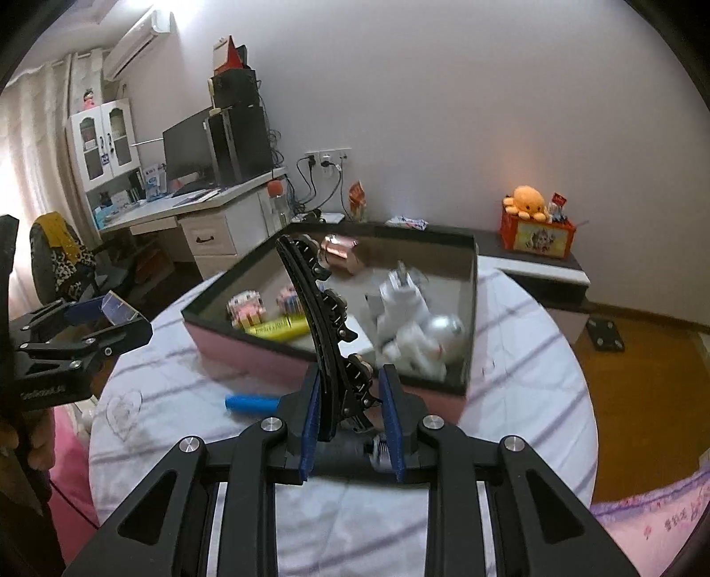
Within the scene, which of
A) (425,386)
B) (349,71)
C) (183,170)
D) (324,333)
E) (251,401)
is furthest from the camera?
(183,170)

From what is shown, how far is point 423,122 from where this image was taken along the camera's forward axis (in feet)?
3.171

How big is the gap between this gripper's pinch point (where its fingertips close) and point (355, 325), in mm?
121

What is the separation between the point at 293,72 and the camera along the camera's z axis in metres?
0.946

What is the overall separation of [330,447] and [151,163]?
2.367m

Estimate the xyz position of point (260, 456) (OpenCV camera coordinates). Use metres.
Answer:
(-0.023, 0.039, 0.060)

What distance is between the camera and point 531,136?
0.821 m

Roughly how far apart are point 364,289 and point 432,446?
271 mm

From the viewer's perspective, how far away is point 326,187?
4.225 ft

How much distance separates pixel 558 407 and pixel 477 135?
1.170 metres

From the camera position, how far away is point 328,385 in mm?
104

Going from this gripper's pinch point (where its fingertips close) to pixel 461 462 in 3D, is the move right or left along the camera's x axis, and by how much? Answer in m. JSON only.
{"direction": "right", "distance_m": 0.027}

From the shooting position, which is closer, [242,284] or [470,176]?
[242,284]

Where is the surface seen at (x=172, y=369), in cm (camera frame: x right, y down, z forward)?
(-19.9, 7.3, 25.4)

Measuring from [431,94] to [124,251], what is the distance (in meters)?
2.295

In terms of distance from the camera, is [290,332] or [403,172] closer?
[290,332]

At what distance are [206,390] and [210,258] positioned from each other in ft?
3.404

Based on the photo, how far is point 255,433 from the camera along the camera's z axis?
0.223 ft

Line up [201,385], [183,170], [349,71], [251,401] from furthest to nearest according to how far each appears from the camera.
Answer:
[183,170]
[349,71]
[201,385]
[251,401]

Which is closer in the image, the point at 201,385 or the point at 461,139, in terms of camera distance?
the point at 201,385

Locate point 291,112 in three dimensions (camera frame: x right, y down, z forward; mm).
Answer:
(-287, -943, 1091)

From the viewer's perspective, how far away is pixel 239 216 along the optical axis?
103.6 cm

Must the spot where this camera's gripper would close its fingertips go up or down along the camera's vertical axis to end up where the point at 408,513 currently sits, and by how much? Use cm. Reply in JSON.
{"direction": "down", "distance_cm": 9.6}

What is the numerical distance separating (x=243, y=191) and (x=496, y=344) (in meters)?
1.105

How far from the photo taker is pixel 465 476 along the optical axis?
2.01 inches

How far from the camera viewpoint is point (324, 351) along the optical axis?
0.107 metres

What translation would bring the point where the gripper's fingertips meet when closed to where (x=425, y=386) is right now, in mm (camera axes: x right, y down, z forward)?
(46, 14, 30)
